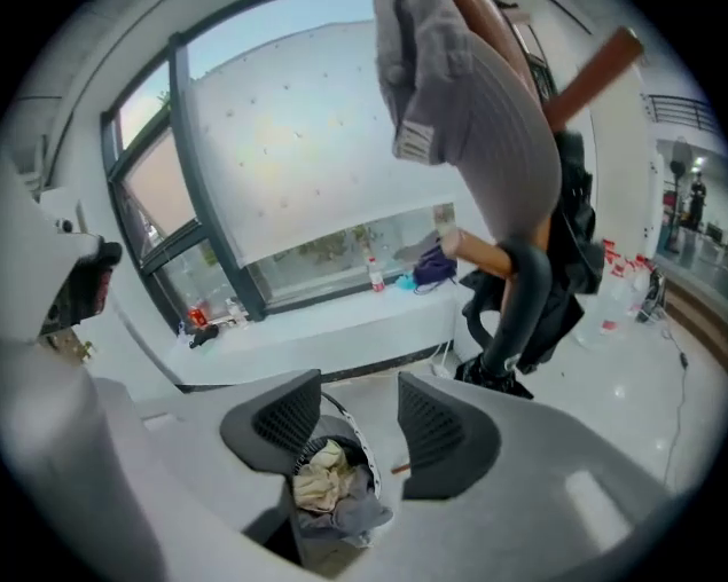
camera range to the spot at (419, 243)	113cm
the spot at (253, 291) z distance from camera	103cm
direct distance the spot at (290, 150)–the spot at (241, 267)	74cm
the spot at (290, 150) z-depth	70cm
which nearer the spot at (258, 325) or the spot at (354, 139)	the spot at (354, 139)
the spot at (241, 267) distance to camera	94cm
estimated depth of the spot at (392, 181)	84cm
